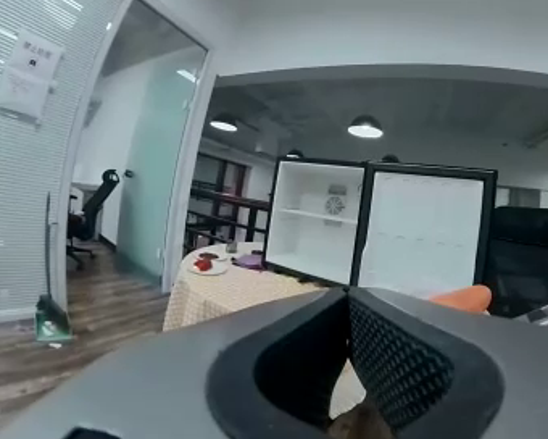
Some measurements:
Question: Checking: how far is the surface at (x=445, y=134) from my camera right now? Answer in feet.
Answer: 10.1 feet.

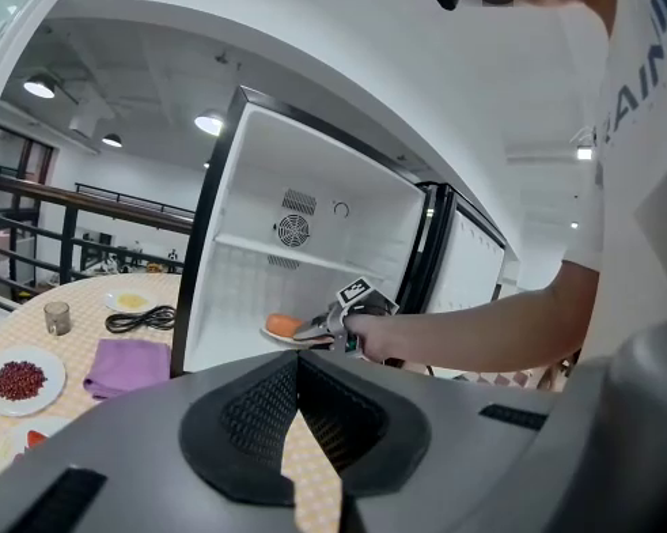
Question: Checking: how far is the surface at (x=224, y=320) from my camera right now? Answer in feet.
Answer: 1.4 feet.

